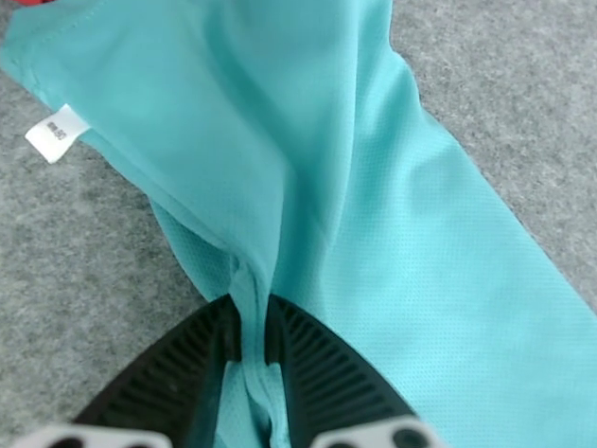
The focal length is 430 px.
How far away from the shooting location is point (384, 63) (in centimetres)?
15.5

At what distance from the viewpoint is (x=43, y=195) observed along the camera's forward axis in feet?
0.498

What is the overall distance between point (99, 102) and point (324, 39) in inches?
2.99

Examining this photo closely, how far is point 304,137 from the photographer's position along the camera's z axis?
144 mm

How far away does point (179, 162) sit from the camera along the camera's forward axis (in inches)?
5.46

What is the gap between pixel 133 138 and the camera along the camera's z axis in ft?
0.453

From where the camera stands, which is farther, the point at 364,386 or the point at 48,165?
the point at 48,165

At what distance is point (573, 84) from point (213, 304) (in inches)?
6.97

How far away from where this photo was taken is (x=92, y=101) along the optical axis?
0.136 metres

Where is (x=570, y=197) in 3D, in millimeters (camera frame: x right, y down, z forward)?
(111, -11, 178)

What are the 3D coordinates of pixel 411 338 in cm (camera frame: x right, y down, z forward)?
(3.8, 3.8, 14.5)

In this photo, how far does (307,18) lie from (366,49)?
0.024 m

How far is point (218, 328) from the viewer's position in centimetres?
10.9

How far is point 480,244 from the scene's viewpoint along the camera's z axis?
152 millimetres

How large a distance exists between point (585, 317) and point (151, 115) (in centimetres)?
17.1

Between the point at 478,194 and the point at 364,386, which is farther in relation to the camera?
the point at 478,194

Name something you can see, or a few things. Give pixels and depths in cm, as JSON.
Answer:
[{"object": "white fabric tag", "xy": [55, 132], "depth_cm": 15.1}, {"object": "matt teal shirt", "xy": [393, 205], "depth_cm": 14.7}]
